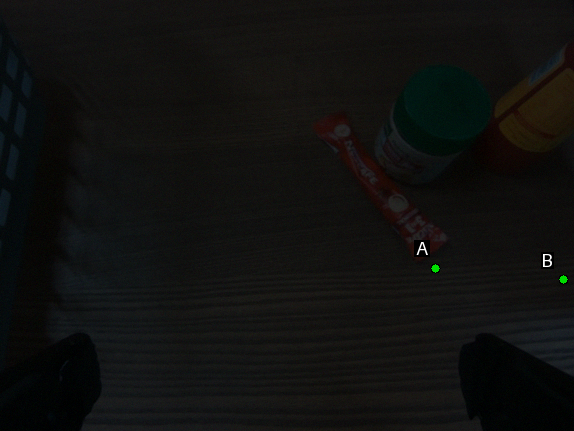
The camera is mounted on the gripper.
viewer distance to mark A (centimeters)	32.9
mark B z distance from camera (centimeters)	33.0
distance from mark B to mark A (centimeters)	11.1
